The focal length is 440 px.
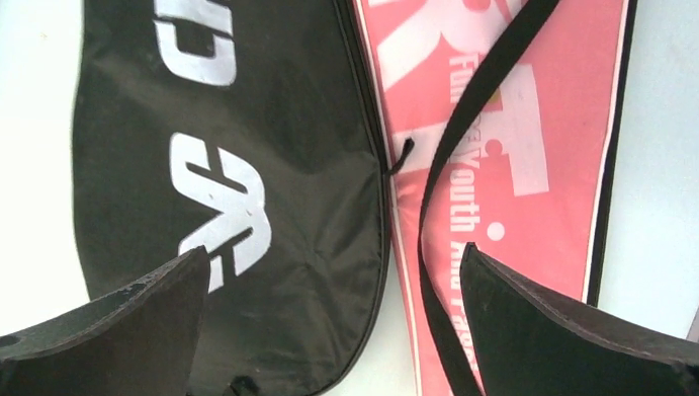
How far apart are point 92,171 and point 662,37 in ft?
1.36

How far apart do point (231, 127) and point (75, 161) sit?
0.12 metres

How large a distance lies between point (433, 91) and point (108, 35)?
222mm

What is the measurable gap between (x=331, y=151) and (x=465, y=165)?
8.7 centimetres

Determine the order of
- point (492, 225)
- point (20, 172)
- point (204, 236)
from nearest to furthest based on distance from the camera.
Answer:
point (492, 225) < point (204, 236) < point (20, 172)

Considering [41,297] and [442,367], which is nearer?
[442,367]

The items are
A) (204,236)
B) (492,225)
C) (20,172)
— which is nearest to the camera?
(492,225)

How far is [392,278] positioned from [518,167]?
0.12 metres

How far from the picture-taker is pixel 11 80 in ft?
1.07

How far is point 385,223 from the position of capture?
0.953 ft

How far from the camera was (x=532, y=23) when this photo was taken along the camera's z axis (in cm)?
27.8

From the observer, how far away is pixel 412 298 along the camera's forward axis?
11.79 inches

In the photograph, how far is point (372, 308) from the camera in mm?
292

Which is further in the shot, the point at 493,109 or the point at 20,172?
the point at 20,172

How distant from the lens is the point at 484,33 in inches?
11.09

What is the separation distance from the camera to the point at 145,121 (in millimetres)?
296

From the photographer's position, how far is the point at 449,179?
0.921 feet

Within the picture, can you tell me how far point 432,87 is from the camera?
291 mm

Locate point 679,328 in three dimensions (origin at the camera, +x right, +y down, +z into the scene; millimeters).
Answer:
(240, 95, 318)

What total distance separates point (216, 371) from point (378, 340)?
118 mm

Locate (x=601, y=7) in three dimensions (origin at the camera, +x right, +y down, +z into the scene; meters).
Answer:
(0.166, -0.125, 0.292)

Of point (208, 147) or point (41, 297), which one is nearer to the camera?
point (208, 147)

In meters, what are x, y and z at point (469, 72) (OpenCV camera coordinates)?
(0.077, -0.080, 0.283)
